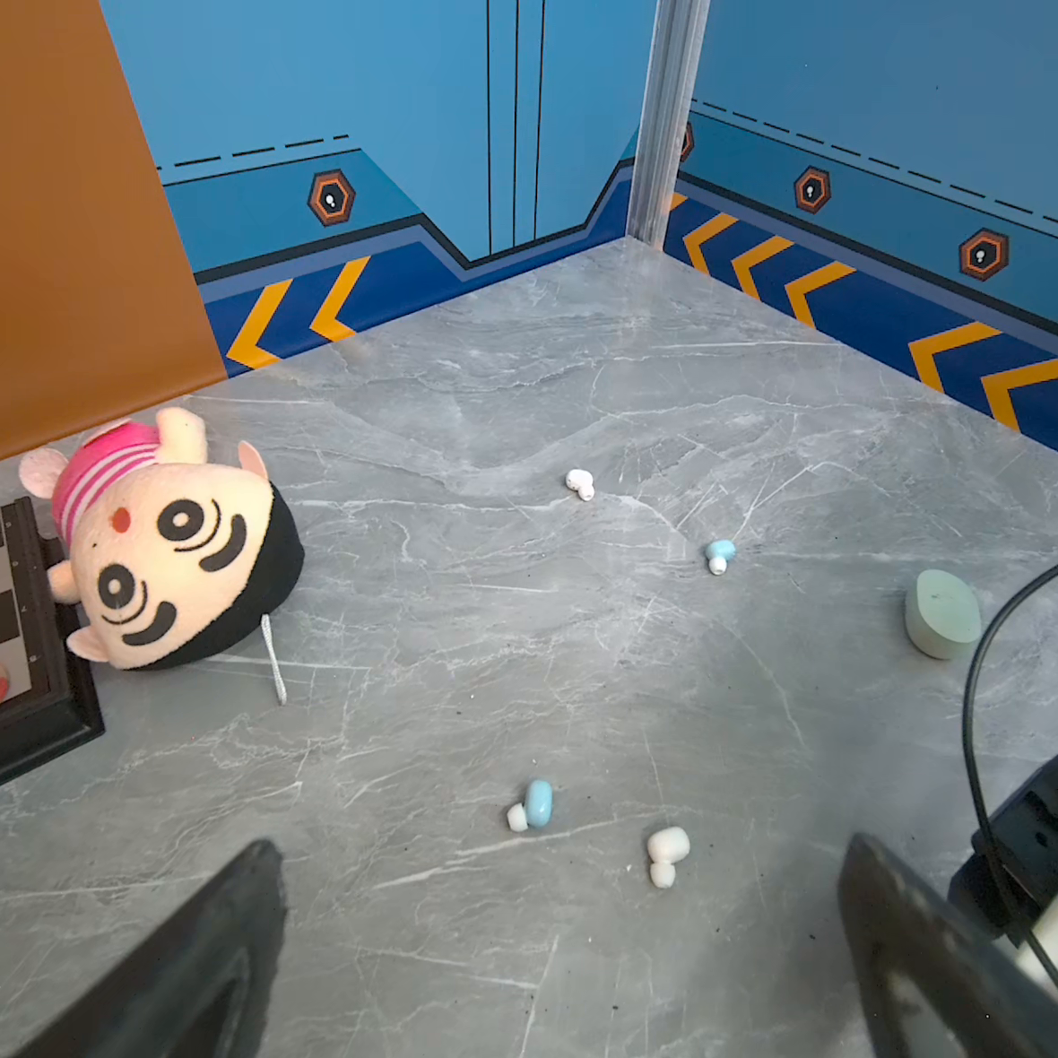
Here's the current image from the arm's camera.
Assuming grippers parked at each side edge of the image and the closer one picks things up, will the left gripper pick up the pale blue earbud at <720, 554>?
No
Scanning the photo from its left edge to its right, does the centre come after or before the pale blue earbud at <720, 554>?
Before
